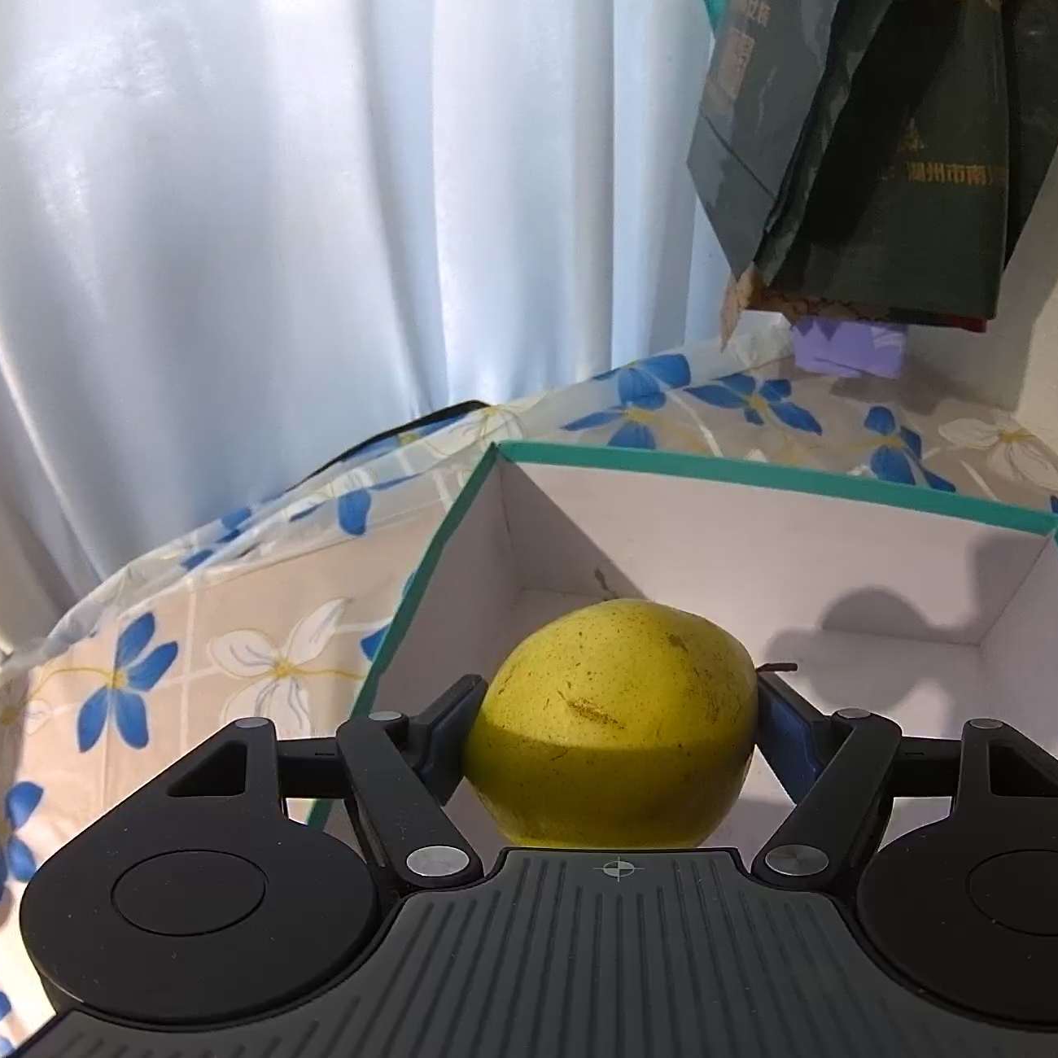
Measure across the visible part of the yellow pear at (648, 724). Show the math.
Actual size: about 5.3 cm
Edge pixels: (476, 720), (754, 728)
Size in the image = sqrt((754 - 476)^2 + (728 - 720)^2) = 278 px
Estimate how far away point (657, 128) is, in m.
0.406
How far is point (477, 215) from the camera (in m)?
0.400
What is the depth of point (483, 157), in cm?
36.9
